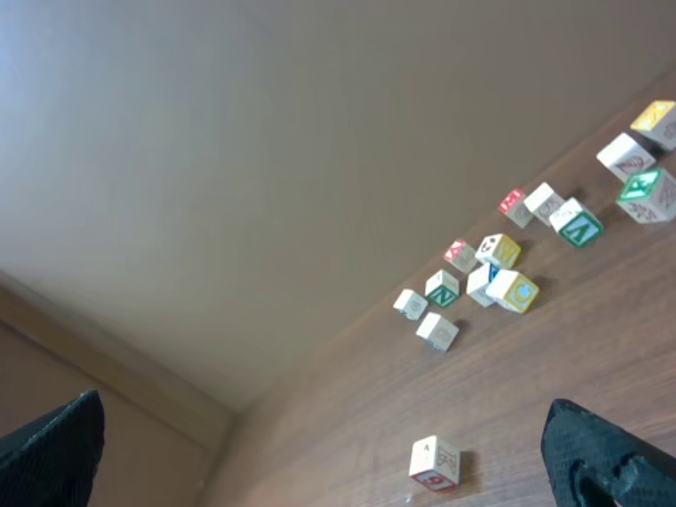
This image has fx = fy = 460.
Sliding the green-faced cube located at (576,224) straight sideways out of the frame, which way is the shorter trip, right or left?
right
With pixel columns counted from the left edge, is the centre column minus the whitish cube located at (624,157)'s column positive or negative?
negative
